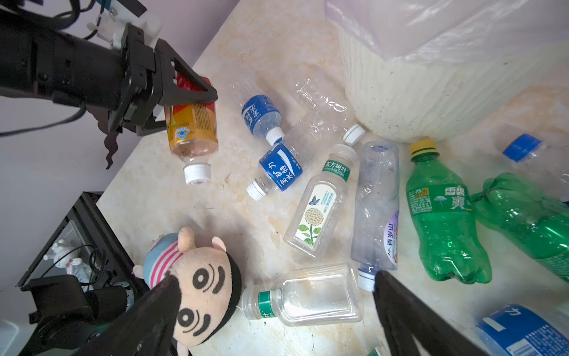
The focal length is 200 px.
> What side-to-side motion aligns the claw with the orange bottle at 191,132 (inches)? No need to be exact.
left 4 inches
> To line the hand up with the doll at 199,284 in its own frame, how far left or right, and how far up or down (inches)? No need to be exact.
left 4 inches and down 6 inches
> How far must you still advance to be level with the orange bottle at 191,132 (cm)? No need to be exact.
17 centimeters
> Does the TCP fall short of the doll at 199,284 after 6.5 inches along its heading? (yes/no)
no
